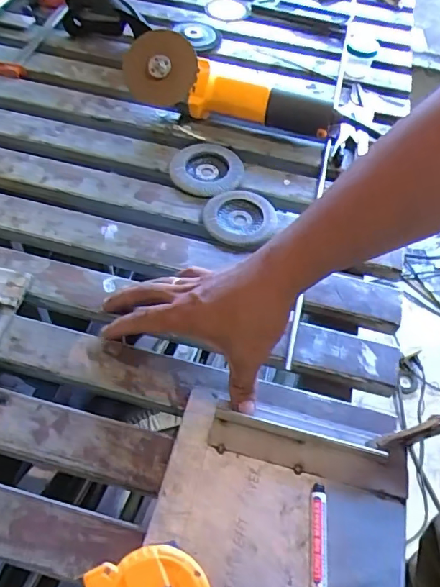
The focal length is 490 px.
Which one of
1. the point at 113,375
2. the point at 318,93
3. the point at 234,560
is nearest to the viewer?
the point at 234,560

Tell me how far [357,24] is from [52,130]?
585 mm

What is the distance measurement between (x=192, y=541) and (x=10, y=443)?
0.173 m

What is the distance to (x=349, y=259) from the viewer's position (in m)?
0.393

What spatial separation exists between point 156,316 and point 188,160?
0.894ft

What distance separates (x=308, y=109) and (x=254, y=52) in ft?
0.752

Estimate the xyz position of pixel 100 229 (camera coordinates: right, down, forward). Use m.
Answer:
(-0.138, -0.074, 0.563)

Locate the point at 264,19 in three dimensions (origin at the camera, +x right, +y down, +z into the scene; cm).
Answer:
(8.0, -48.8, 86.6)

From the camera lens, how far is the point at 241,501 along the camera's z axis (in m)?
0.400

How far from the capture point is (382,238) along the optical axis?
385 mm

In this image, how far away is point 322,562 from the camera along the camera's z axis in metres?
0.368

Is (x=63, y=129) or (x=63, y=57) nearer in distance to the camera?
(x=63, y=129)

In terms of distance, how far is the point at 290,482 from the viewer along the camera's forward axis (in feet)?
1.354

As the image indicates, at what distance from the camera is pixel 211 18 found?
33.76 inches

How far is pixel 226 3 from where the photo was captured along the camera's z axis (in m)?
0.891

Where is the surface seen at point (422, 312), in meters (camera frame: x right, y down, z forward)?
(0.643, 0.061, 1.547)

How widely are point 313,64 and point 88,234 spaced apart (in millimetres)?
498

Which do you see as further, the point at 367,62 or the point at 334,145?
the point at 367,62

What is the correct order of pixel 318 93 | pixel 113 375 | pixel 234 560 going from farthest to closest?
pixel 318 93 → pixel 113 375 → pixel 234 560

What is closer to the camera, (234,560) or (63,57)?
(234,560)

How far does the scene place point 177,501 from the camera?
396 mm

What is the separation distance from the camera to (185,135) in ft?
2.223

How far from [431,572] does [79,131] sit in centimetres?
80.7
